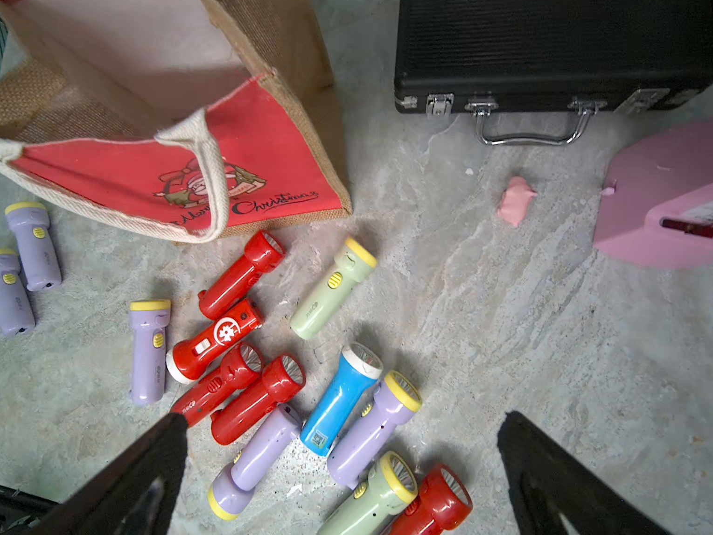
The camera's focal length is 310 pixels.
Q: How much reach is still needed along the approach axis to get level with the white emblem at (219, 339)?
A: 23.3 centimeters
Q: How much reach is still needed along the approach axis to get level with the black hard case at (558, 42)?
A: 31.2 centimeters
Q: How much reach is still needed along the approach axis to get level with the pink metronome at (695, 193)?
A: 17.4 centimeters
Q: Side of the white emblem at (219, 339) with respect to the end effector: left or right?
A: left
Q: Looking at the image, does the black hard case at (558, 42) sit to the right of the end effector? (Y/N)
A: Y
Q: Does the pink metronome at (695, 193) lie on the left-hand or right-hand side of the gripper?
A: right
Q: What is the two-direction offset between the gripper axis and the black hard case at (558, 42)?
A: 22.3 centimeters right / 12.3 centimeters up
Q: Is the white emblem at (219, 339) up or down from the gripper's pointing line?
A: down
